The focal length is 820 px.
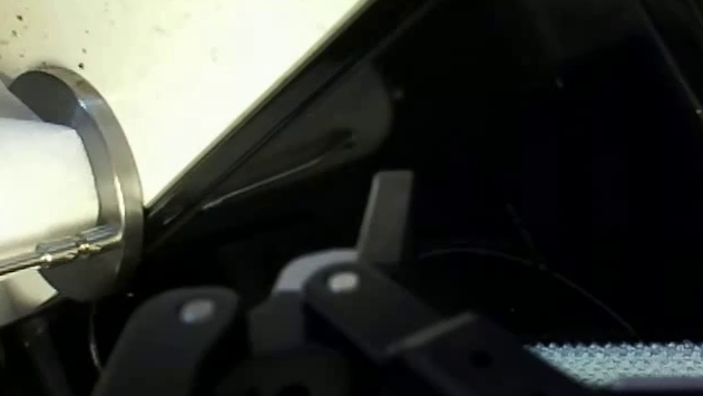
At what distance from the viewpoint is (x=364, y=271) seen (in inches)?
4.86

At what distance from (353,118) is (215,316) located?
12.48 inches

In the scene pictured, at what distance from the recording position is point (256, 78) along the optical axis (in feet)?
1.549

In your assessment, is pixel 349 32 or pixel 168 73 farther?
pixel 168 73

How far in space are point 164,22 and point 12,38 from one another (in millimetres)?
191

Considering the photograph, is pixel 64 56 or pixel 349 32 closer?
pixel 349 32

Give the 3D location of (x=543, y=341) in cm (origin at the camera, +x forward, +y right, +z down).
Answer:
(37.9, 9.0, 6.7)

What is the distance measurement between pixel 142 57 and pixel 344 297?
1.504ft

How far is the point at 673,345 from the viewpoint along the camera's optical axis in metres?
0.325

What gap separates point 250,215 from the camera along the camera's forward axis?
511mm

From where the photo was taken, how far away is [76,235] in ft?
1.924

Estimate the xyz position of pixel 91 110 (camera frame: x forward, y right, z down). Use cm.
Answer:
(57.2, -16.7, -5.9)

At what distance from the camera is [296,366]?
0.115 m

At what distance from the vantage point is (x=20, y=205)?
1.824ft

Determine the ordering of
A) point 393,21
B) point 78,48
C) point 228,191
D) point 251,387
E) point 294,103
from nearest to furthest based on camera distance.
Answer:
1. point 251,387
2. point 393,21
3. point 294,103
4. point 228,191
5. point 78,48

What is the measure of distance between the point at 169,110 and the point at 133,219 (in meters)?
0.085

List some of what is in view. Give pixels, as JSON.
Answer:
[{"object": "light blue towel", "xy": [686, 361]}]

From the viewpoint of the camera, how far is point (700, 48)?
0.942ft
